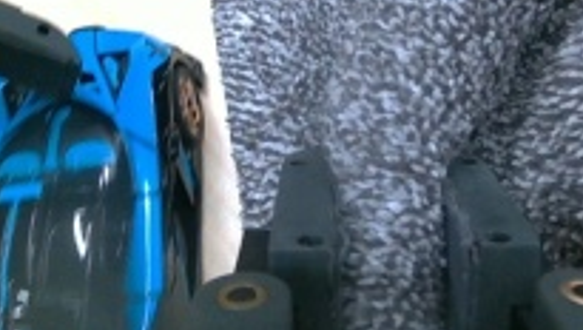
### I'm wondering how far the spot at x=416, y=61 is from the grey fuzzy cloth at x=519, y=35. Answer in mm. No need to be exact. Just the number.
16

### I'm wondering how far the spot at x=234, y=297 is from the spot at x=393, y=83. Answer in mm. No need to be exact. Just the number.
35

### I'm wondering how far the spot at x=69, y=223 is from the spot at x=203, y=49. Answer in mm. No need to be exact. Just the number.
77

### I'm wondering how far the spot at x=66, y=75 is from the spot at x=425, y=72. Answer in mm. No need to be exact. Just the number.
114

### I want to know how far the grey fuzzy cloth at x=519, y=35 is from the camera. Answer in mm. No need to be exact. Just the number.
82

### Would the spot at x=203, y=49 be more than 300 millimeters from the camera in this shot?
no

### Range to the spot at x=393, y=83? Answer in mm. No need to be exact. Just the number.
79

